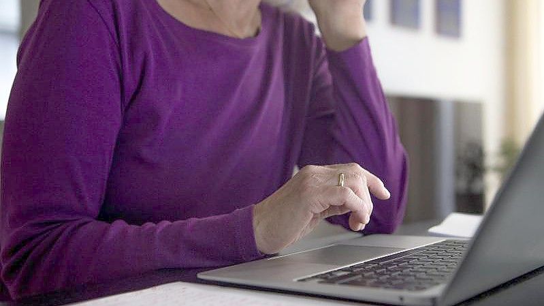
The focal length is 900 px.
- Roughly how long would you say the touchpad is? Tell me briefly.
- Measured end to end, the touchpad is approximately 13cm.
- the depth at the paper at (457, 225)? Tell me briefly.
- Along the camera's viewing axis, the paper at (457, 225) is 116cm out.
